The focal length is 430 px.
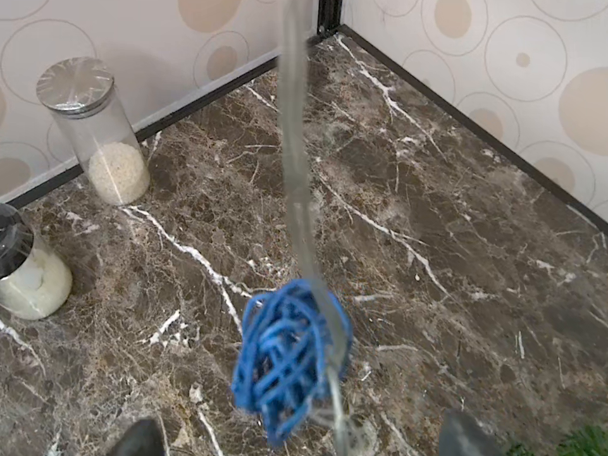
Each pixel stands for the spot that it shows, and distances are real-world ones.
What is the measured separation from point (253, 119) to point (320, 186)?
139 mm

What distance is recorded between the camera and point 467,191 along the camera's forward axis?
54.1cm

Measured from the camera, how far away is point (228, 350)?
43.2 centimetres

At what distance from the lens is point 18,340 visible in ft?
1.403

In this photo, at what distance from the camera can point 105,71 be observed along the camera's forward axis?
39.8 cm

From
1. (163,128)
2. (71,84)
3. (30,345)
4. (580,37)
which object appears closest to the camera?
(71,84)

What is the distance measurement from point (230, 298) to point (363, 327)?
0.143 metres

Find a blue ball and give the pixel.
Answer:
(288, 355)

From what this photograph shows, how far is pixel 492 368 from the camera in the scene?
438 millimetres

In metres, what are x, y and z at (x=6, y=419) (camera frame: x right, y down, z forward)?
(-0.270, 0.160, 0.394)

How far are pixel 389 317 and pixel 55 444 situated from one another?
0.330 metres

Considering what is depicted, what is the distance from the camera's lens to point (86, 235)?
486 millimetres

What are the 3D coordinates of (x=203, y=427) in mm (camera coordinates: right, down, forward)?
(-92, 168, 399)

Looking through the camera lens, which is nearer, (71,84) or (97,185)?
(71,84)

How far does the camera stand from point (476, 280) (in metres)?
0.484

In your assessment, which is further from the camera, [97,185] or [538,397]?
[97,185]

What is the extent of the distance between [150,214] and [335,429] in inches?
11.80

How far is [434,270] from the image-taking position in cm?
48.7
